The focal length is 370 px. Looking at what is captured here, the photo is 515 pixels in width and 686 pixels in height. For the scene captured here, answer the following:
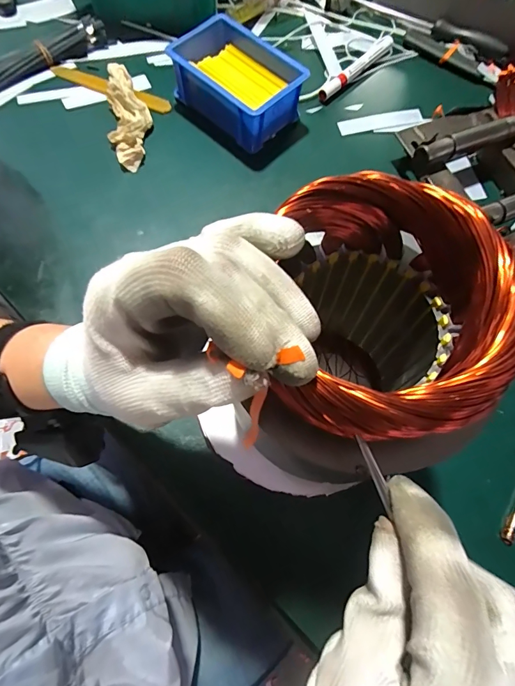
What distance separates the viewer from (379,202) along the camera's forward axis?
0.667ft

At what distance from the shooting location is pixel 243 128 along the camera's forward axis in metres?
0.45

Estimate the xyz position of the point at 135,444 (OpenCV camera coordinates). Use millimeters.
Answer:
(-118, 100, 349)

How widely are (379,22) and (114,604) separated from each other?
0.77 metres

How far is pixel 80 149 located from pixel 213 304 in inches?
17.30

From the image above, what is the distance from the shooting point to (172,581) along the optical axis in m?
0.40

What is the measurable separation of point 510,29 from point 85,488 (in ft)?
2.69

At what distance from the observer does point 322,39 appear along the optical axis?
540 millimetres

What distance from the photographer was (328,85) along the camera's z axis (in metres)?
0.50

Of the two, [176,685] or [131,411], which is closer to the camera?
[131,411]

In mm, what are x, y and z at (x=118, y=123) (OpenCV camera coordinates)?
(-168, -262, 465)

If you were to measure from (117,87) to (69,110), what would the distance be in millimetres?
68

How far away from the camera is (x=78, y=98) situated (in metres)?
0.49

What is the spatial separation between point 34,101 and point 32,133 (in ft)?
0.18

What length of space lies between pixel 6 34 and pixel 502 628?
0.77 metres

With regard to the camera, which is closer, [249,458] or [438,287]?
[438,287]

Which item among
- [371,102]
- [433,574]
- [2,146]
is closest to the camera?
[433,574]

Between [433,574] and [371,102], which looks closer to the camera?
[433,574]

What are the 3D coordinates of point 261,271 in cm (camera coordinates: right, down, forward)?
(0.1, -2.9, 15.6)

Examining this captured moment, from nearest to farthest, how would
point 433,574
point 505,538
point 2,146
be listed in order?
point 433,574 → point 505,538 → point 2,146

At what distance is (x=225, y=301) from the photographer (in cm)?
12.7

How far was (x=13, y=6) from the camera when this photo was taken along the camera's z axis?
527 mm

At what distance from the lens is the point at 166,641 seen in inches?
11.12
